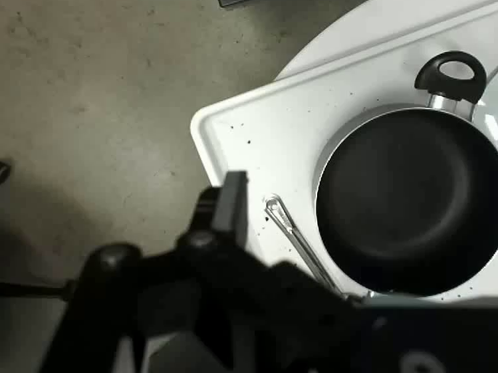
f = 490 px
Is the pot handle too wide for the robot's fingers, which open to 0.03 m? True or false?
True

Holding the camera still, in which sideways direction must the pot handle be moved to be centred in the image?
left

